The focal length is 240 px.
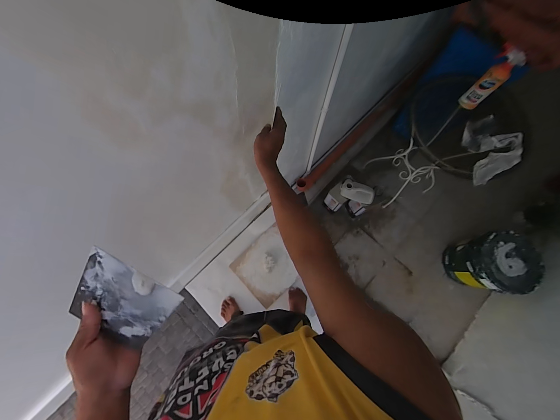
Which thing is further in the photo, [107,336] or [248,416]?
[107,336]

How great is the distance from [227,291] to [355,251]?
31.72 inches

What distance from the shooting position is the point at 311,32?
20.66 inches

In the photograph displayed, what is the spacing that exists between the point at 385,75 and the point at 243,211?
1.08 meters

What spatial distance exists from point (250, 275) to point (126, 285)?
42.61 inches

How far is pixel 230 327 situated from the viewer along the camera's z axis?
0.50 meters

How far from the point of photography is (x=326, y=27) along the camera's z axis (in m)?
0.56

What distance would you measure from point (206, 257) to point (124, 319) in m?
1.03

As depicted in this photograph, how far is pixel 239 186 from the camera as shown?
35.45 inches

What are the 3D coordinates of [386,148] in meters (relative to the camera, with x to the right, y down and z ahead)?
(0.693, -0.404, 1.588)

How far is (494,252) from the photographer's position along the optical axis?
1209 millimetres

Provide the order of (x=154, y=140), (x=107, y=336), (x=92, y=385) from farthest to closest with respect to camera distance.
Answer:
(x=154, y=140)
(x=107, y=336)
(x=92, y=385)

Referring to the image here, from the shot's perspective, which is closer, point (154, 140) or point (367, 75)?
point (154, 140)

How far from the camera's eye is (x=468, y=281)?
4.222ft

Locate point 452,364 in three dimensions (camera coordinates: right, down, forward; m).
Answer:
(0.933, 0.836, 1.315)

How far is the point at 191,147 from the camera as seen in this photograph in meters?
0.52

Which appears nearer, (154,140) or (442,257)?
(154,140)

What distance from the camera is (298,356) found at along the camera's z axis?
253 millimetres

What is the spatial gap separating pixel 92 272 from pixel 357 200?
121.5 cm

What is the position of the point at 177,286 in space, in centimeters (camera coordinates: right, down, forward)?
(-55.6, 41.8, 132.5)

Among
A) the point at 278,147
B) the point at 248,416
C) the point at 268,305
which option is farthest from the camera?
the point at 268,305

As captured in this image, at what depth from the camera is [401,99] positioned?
1.58 metres

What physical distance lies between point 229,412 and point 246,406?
0.02 m
